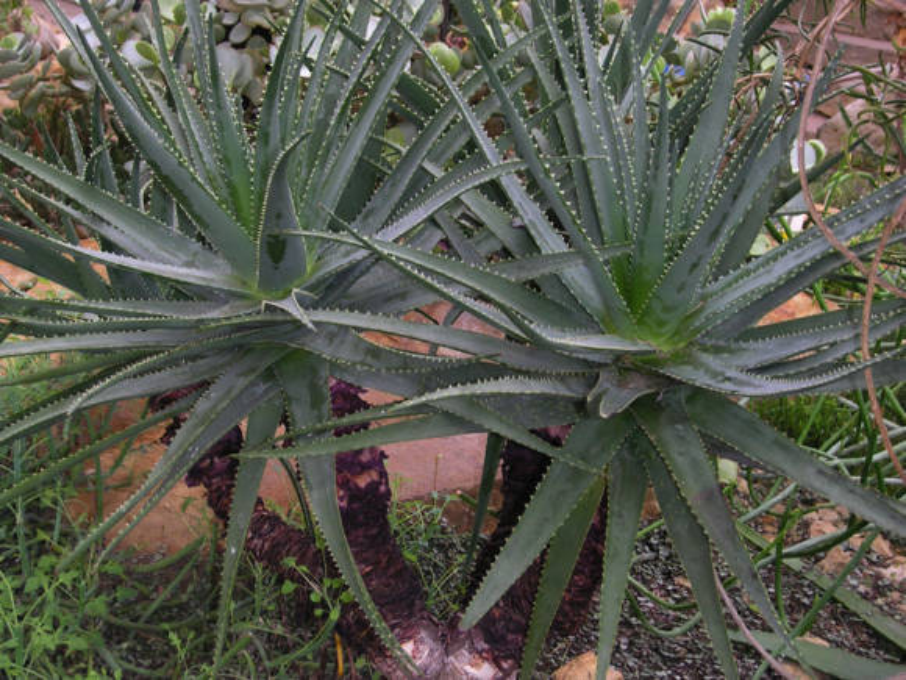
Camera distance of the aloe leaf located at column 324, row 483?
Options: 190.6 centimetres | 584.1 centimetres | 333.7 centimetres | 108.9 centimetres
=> 190.6 centimetres
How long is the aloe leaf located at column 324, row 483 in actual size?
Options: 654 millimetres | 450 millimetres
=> 450 millimetres
